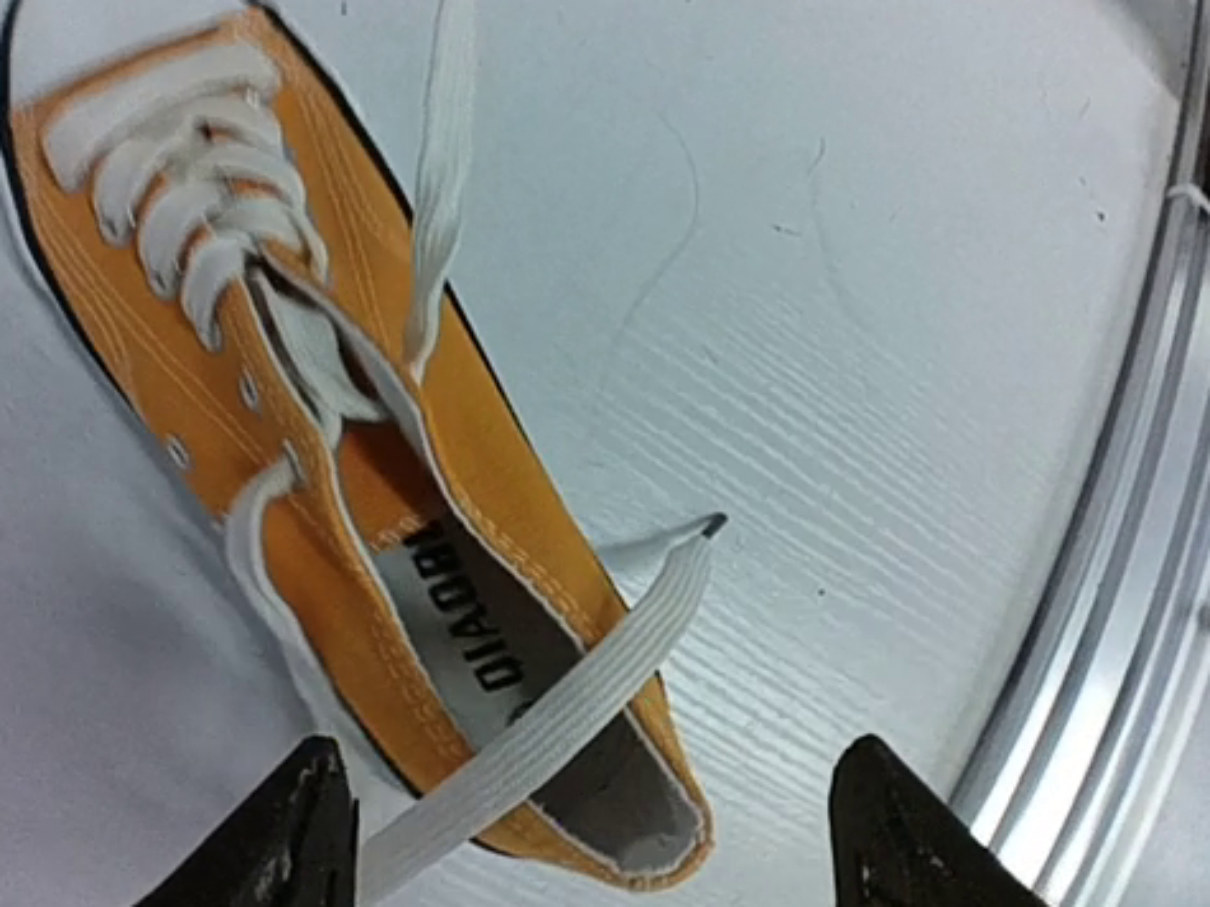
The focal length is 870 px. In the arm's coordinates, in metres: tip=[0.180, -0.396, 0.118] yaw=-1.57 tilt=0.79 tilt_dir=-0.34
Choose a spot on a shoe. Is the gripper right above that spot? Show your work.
Shoe: at (212, 222)
Going straight down, the gripper lands at: (453, 678)
Gap right in the image ≈ -0.059 m
Gap up in the image ≈ 0.087 m
Image right, in the arm's axes = (cos(yaw), sin(yaw)) = (cos(-1.57), sin(-1.57)) = (0.001, -1.000)
Image up, in the arm's axes = (-sin(yaw), cos(yaw)) = (1.000, 0.001)
Move = gap right · image right + gap up · image up = -0.059 · (0.001, -1.000) + 0.087 · (1.000, 0.001) = (0.087, 0.059) m
Target = tip + move = (0.180, -0.396) + (0.087, 0.059) = (0.267, -0.337) m
Length of the move = √(0.087² + 0.059²) = 0.105 m
Lined up (within 0.02 m)? 0.105 ≥ 0.02, so no
